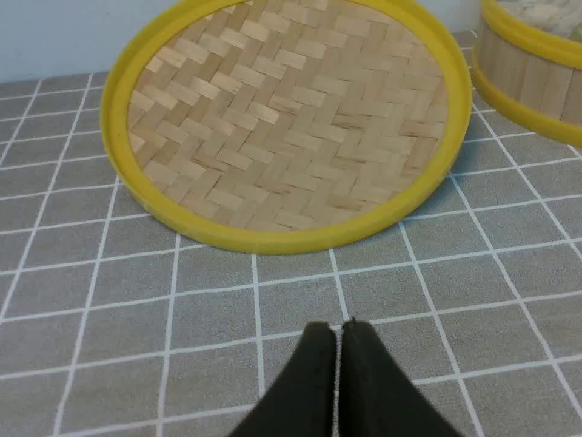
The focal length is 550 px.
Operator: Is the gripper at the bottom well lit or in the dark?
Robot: The gripper looks very dark, almost like a black silhouette.
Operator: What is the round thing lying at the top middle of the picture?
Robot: A woven lid with a yellow rim
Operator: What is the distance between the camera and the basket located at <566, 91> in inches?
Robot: About 14.8 inches.
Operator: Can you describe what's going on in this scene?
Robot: A round woven piece with a yellow rim rests on a grey tiled surface with pale grout lines. Part of a similar yellow-rimmed woven container shows in the upper right corner. A dark gripper reaches in from the bottom edge.
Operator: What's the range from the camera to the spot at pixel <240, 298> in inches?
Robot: About 12.3 inches.
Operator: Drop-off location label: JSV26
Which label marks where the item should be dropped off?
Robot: The drop-off location label is JSV26.
